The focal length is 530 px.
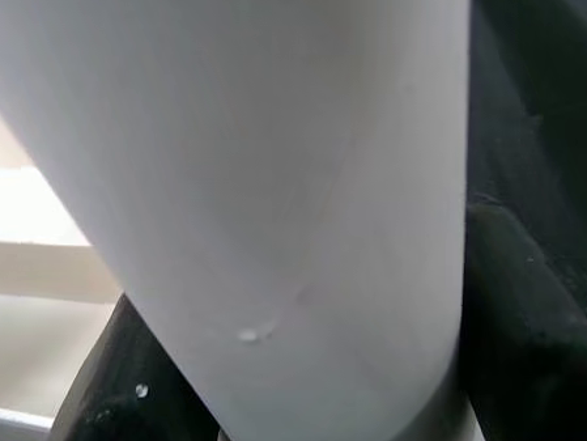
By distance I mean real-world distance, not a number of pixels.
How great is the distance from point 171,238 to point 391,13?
1.34 inches

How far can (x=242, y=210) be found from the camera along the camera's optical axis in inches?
2.30

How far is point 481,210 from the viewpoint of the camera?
0.245 feet

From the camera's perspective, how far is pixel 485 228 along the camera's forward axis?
2.78 inches

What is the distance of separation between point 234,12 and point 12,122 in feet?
0.099

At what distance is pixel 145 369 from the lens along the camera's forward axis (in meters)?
0.061

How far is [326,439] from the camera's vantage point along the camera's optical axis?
63mm

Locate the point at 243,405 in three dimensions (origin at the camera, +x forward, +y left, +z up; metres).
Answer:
(0.061, 0.006, -0.021)

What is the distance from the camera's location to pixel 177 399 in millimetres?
62

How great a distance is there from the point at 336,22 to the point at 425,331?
0.034m

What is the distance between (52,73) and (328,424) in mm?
48

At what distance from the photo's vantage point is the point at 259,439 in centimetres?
6.5

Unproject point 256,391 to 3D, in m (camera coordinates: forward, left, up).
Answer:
(0.059, 0.004, -0.019)

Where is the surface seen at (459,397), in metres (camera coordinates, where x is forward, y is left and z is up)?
(0.070, -0.021, -0.023)

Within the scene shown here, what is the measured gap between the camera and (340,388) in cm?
5.8

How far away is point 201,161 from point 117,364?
2.7 centimetres

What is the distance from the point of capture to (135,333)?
0.215 ft
